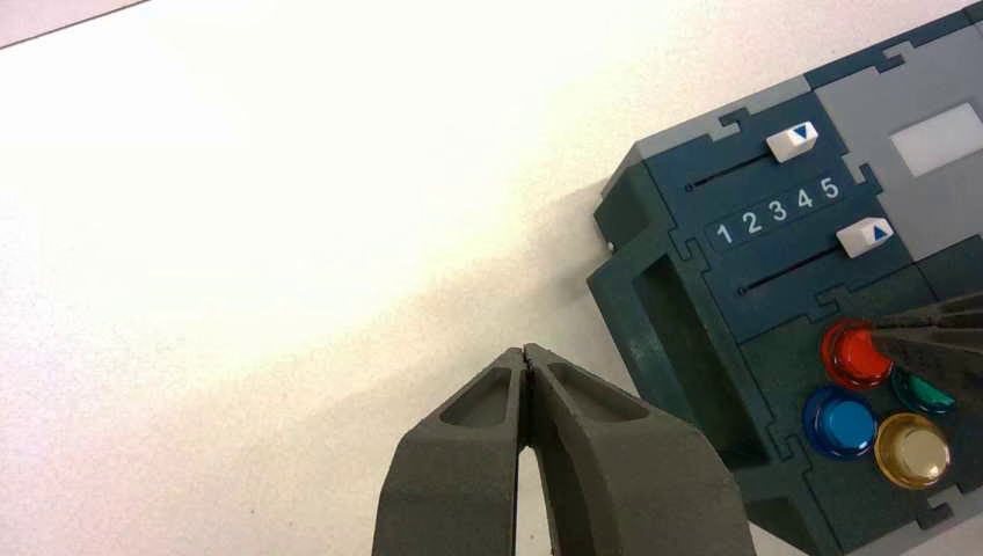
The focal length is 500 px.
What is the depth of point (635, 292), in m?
0.236
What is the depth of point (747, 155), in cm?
24.9
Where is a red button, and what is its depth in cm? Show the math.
Position in the image: (858, 365)
Endpoints: (836, 324), (870, 387)
Span in pixels = sqrt((870 - 836)**2 + (387 - 324)**2) = 72 px
True span ~ 3.1 cm
Depth = focal length * true span / span in pixels = 500 * 3.1 / 72 = 21.5 cm
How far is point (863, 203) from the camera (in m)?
0.246
